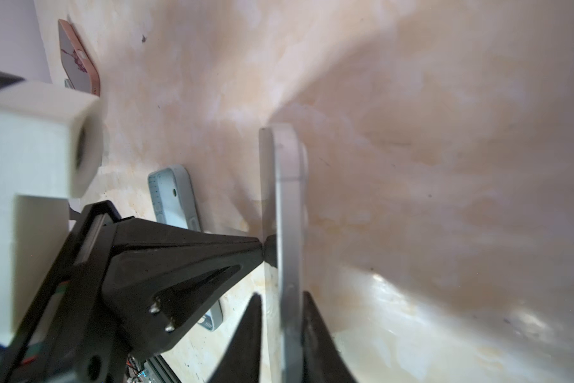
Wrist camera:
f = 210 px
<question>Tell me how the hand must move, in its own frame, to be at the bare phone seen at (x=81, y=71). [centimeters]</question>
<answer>Left 29.8 cm, up 8.6 cm, forward 28.7 cm</answer>
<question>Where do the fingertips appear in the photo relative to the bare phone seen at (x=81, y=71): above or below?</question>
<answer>Below</answer>
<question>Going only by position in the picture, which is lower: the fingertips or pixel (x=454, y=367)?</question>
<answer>Pixel (x=454, y=367)</answer>
